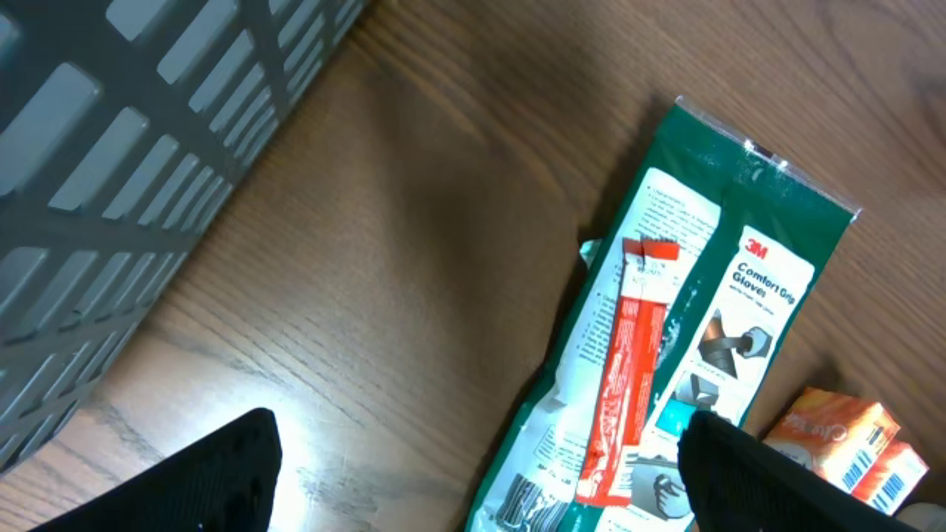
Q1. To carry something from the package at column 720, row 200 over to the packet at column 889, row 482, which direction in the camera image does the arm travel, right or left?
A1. right

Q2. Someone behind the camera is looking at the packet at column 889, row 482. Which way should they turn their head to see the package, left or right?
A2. left

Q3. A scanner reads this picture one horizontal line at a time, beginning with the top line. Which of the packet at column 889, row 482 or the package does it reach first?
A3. the package

